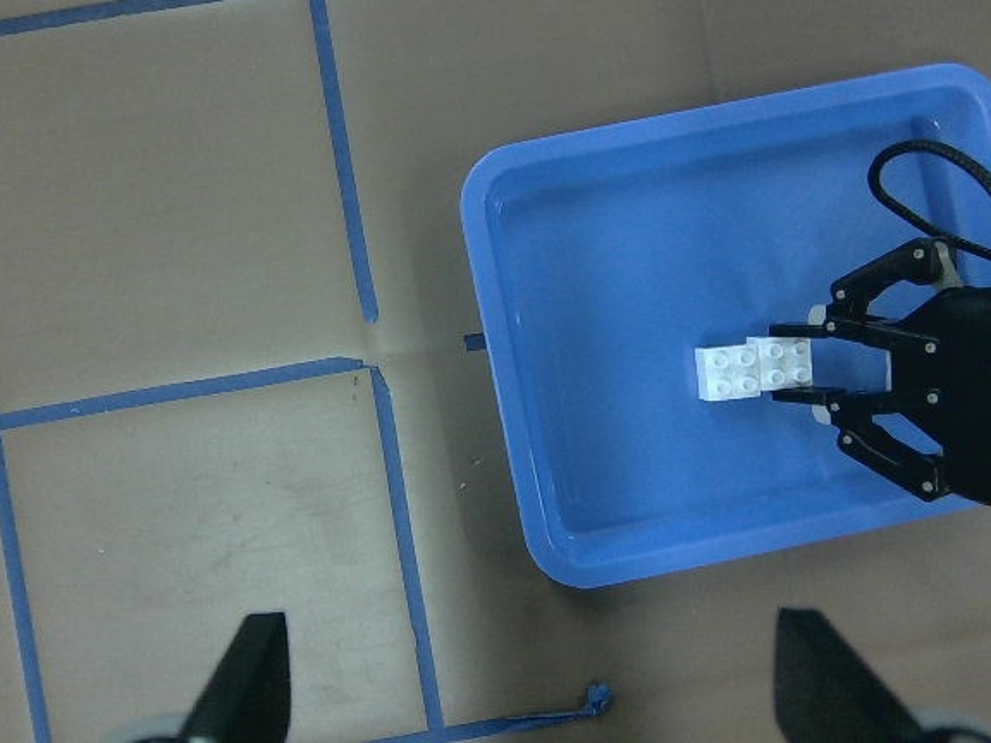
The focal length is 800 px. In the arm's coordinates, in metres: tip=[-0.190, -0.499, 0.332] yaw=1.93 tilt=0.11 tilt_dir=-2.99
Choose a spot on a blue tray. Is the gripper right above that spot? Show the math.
Blue tray: pixel (639, 243)
Going straight down, the gripper lands at: (482, 426)
Offset right in the picture ≈ 0.100 m
Offset up in the picture ≈ 0.114 m
Picture right, in the arm's axes = (cos(yaw), sin(yaw)) = (cos(1.93), sin(1.93)) = (-0.352, 0.936)
Picture up, in the arm's axes = (-sin(yaw), cos(yaw)) = (-0.936, -0.352)
Move = offset right × picture right + offset up × picture up = 0.100 × (-0.352, 0.936) + 0.114 × (-0.936, -0.352) = (-0.142, 0.053) m
New position = tip + move = (-0.190, -0.499) + (-0.142, 0.053) = (-0.332, -0.446) m
Distance to move = √((-0.142)² + 0.053²) = 0.152 m
Lined up (within 0.02 m)? 0.152 ≥ 0.02, so no
